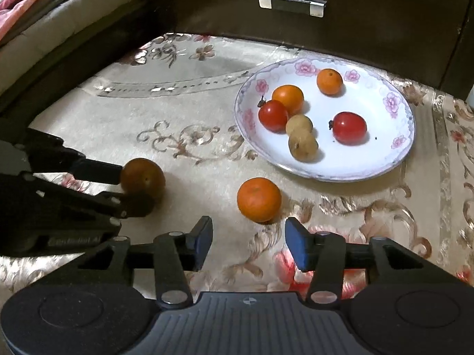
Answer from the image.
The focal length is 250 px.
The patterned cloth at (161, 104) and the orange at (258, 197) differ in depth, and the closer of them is the orange.
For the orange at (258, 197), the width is 34 mm.
